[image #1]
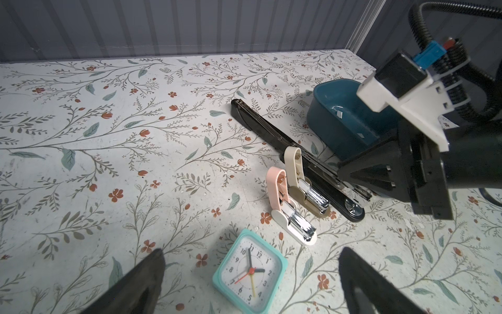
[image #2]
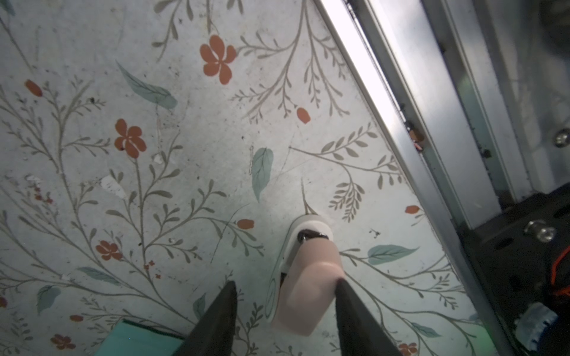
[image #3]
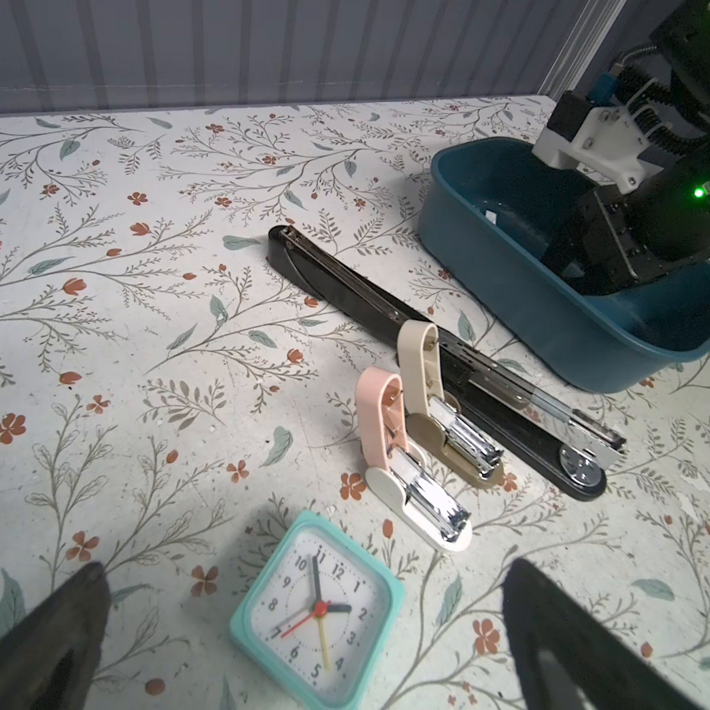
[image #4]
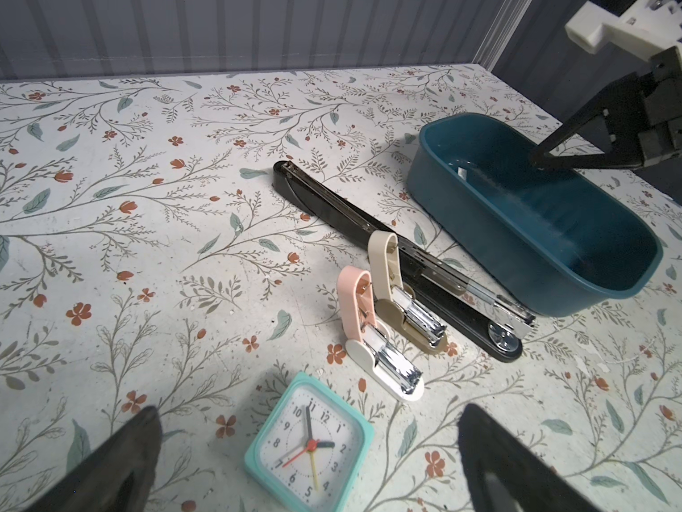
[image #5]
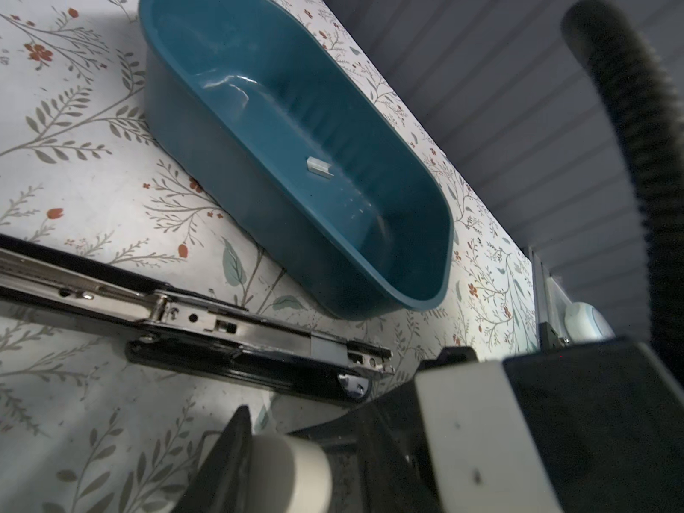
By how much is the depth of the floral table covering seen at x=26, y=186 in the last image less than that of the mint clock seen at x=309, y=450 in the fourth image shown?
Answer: 0.040 m
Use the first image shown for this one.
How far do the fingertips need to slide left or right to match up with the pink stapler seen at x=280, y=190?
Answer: right 0.039 m
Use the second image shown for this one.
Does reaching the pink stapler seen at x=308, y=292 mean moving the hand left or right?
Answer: right
